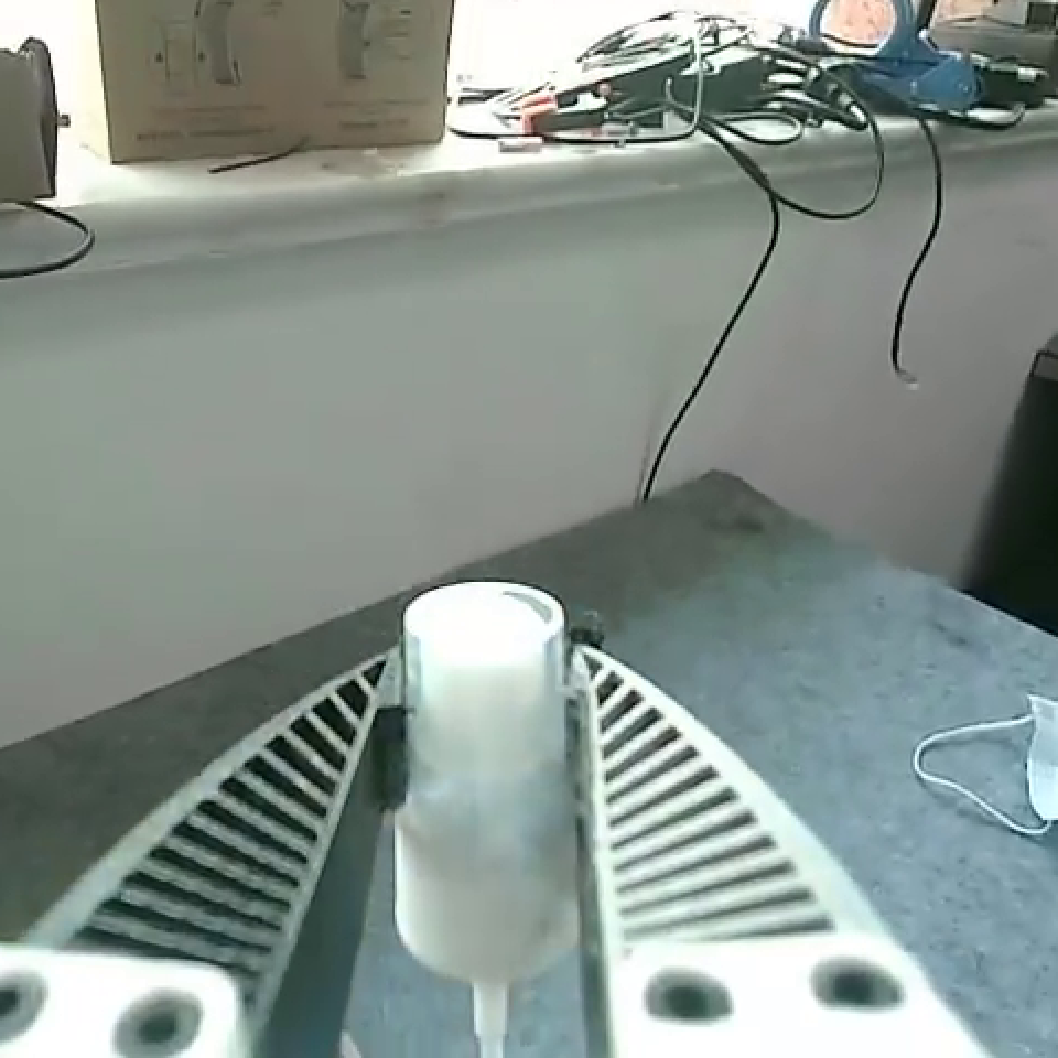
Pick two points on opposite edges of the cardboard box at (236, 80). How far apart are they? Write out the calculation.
Actual size ≈ 18.5 cm
Edges: (80, 80), (446, 80)
Size in the image = 446 - 80 = 366 px
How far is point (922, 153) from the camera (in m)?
0.771
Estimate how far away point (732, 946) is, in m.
0.080
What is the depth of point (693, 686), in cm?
55.8
